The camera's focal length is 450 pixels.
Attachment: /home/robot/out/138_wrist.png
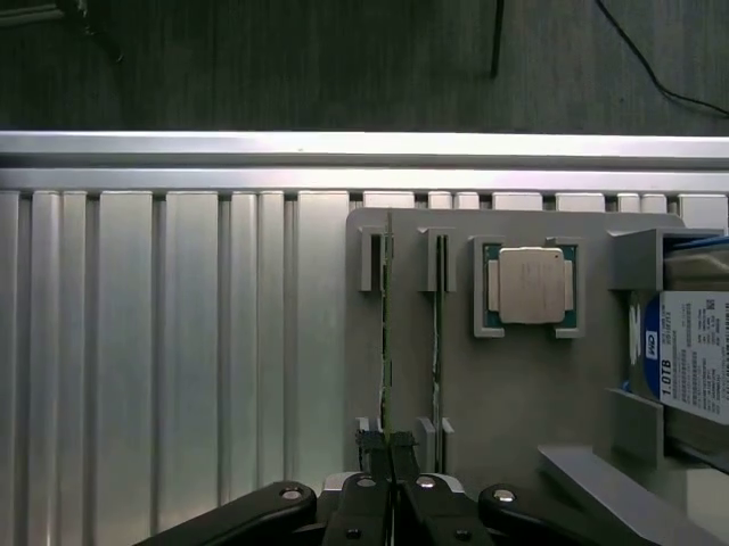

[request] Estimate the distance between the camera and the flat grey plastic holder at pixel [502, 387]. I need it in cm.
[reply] 26.5 centimetres
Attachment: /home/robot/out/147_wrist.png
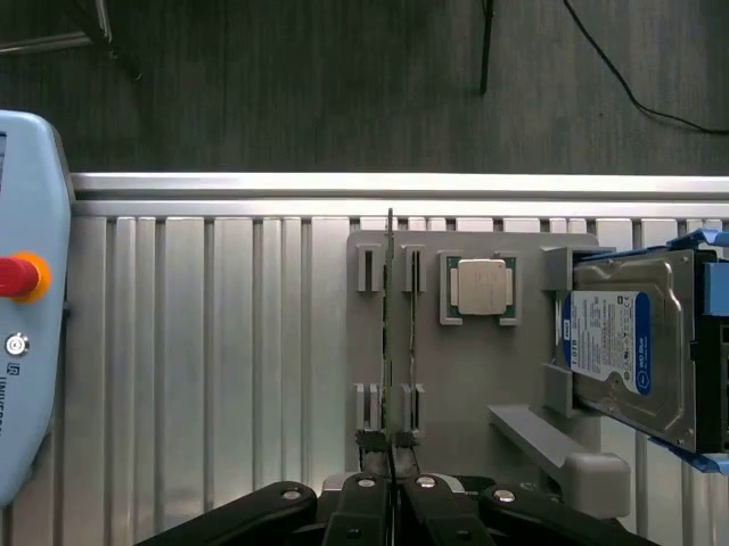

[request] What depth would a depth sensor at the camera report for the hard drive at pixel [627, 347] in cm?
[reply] 26.8 centimetres
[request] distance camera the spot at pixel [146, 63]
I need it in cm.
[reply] 120.1 centimetres
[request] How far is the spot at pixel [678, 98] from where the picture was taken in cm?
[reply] 127.7 centimetres
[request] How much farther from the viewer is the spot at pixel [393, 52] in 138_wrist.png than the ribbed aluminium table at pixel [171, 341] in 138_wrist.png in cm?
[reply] 86.8 centimetres
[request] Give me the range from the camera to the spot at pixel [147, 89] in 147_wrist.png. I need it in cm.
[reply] 119.6 centimetres
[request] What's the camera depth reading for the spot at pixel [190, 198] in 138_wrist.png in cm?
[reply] 27.0 centimetres
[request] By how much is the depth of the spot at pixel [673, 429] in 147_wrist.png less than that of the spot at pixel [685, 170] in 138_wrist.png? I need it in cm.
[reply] 5.7 centimetres
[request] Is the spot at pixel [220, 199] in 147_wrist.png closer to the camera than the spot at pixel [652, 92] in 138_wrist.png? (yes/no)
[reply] yes
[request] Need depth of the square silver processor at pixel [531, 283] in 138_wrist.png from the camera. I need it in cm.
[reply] 25.4 centimetres
